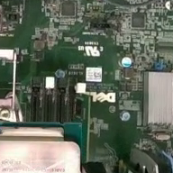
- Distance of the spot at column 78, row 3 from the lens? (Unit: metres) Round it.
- ~0.30 m
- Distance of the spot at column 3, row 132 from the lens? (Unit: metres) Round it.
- ~0.16 m
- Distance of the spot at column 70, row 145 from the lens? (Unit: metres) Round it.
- ~0.16 m
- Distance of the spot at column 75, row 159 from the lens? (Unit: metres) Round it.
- ~0.16 m
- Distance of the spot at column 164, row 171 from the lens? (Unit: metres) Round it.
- ~0.25 m
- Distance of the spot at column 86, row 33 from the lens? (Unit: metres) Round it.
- ~0.30 m
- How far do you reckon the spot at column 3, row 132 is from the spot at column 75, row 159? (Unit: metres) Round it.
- ~0.03 m
